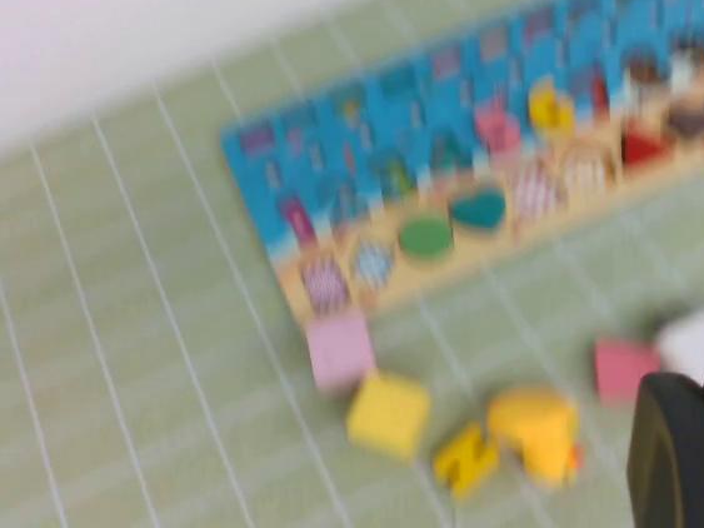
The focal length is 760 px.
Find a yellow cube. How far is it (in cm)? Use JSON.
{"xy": [390, 409], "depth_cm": 42.2}
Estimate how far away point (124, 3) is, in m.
0.556
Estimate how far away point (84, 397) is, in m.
0.481
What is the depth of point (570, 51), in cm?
56.9
